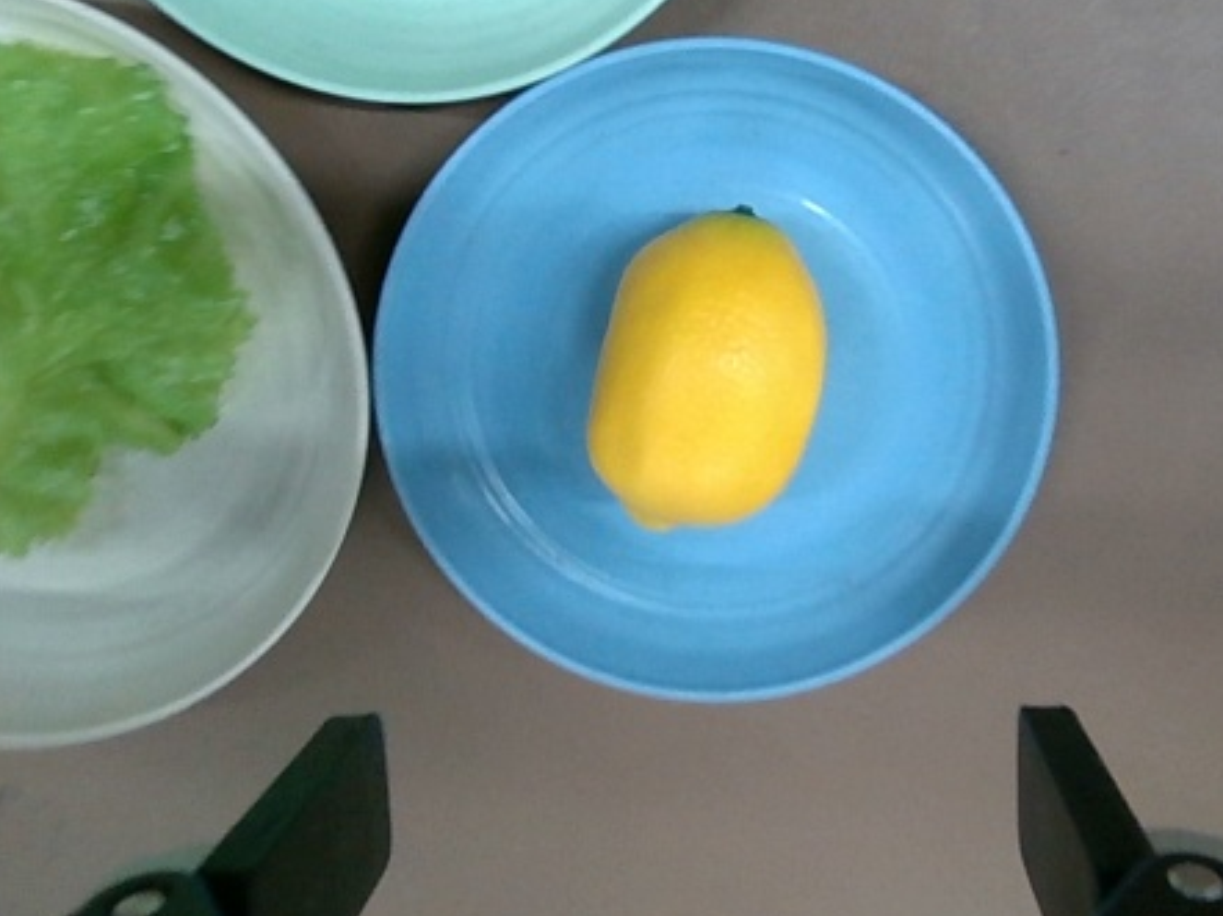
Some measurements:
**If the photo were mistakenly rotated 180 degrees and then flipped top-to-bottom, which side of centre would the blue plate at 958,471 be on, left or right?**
left

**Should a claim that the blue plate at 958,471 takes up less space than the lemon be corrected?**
yes

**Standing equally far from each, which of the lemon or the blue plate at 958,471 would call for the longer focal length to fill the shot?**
the lemon

